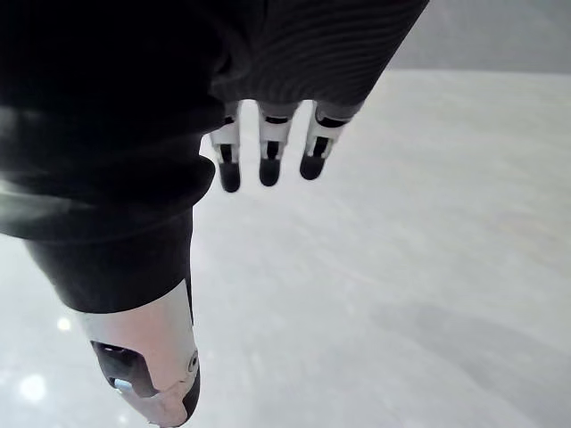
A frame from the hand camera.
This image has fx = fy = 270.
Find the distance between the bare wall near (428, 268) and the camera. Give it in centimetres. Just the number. 26.9
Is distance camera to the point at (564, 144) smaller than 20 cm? No
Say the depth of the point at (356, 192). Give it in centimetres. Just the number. 34.3
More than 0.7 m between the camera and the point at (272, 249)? No
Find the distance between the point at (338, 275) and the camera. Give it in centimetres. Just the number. 27.0
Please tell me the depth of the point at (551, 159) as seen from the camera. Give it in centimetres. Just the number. 36.1
